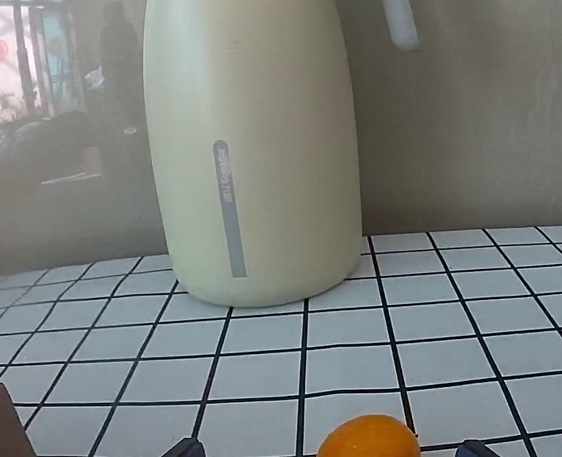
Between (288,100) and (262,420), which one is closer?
(262,420)

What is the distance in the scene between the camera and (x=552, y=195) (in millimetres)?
414

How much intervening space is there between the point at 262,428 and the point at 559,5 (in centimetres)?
40.2

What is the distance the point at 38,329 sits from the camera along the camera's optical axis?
1.085 feet

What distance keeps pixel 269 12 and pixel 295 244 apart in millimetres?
137

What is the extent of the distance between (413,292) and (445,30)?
0.727 ft

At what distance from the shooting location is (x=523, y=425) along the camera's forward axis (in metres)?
0.189

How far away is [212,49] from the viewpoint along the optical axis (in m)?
0.272

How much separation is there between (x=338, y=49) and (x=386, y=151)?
13.4cm

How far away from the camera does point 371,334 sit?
274 mm

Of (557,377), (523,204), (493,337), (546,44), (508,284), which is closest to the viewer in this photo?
(557,377)

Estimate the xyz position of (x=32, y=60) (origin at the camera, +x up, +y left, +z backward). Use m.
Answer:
(0.163, 0.229, -0.418)

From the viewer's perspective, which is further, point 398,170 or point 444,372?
point 398,170

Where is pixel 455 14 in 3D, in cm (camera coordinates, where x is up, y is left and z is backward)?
(18.1, -13.5, -37.8)

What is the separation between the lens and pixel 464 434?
190mm

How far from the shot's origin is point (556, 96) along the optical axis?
15.24 inches

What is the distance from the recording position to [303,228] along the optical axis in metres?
0.304

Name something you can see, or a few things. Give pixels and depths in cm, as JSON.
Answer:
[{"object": "shallow brown-walled white tray", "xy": [6, 441], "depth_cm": 16.9}]
